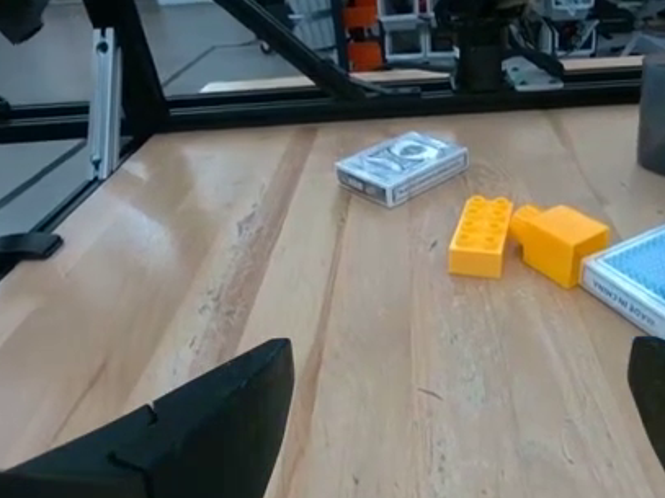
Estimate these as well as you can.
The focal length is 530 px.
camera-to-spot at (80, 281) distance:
37.5 centimeters
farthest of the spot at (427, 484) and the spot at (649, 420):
the spot at (427, 484)
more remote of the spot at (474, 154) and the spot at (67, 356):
the spot at (474, 154)
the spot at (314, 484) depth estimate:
21.6 centimeters
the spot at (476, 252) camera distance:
30.7 centimeters
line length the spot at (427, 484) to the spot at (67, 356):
21.2 centimeters
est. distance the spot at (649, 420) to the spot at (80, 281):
36.1 centimeters
